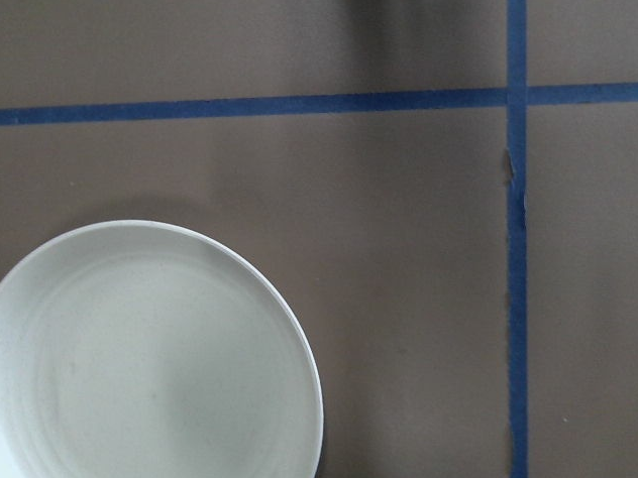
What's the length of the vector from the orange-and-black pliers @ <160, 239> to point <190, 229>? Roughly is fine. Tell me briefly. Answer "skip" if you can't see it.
skip

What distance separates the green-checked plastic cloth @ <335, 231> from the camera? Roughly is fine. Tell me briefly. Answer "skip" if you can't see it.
skip

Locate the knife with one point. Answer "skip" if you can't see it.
skip

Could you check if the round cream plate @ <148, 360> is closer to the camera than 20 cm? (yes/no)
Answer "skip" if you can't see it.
no

